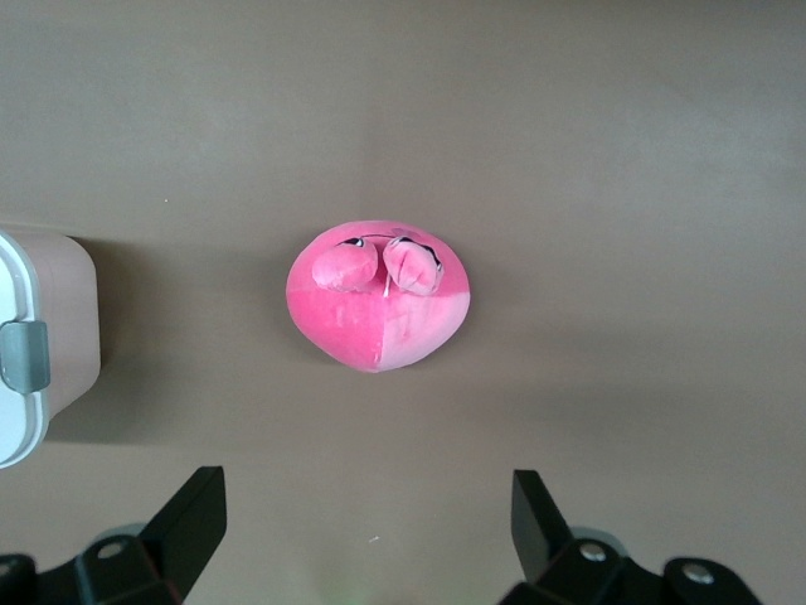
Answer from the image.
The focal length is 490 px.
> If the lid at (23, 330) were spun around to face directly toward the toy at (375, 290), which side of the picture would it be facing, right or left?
right
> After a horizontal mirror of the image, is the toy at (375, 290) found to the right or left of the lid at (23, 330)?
left
